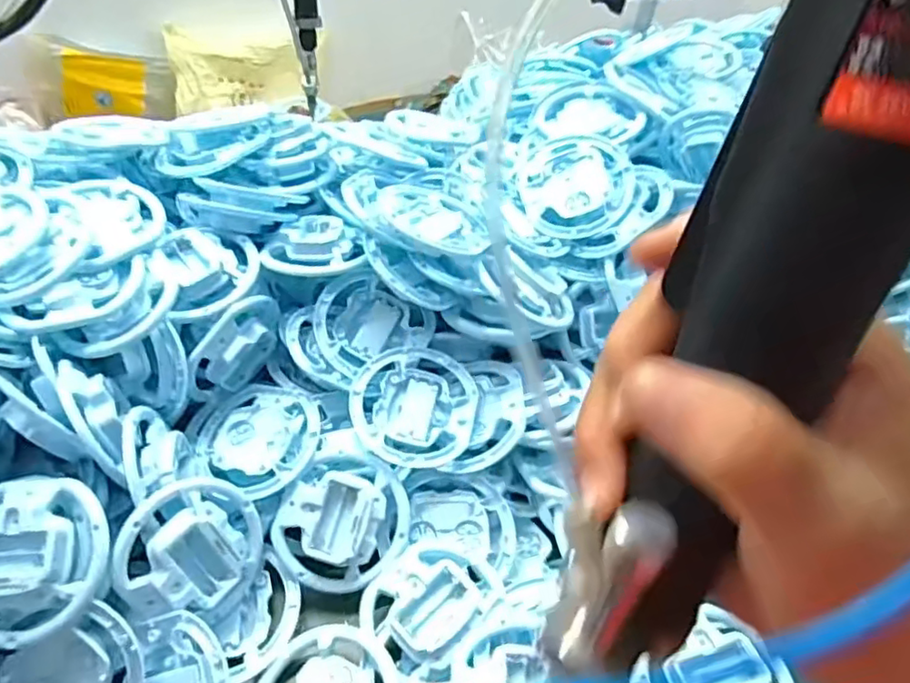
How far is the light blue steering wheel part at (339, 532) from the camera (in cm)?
47.8
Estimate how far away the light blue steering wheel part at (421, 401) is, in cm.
51.7
